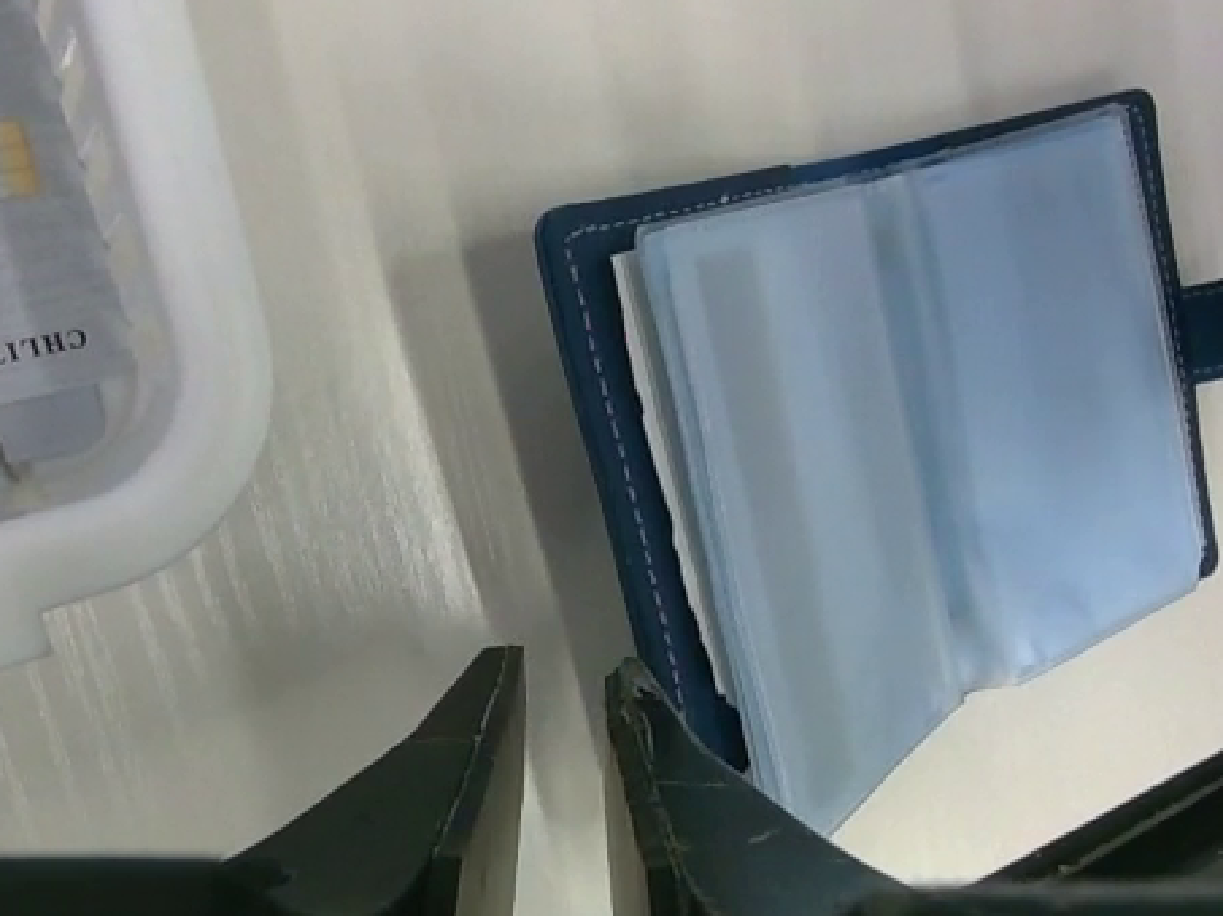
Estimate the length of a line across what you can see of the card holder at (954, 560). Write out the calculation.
Real span ≈ 9.9 cm
Edges: (880, 151), (1012, 678)
Apparent span = √((1012 − 880)² + (678 − 151)²) = 543 px
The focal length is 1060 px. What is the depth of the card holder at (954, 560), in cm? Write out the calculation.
Depth = focal length × real span / apparent span = 1060 × 9.9 / 543 = 19.3 cm
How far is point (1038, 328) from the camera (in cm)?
19.7
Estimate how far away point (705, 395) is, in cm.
14.3
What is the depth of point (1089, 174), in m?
0.199
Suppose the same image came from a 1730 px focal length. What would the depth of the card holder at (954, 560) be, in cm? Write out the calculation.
Depth = focal length × real span / apparent span = 1730 × 9.9 / 543 = 31.5 cm
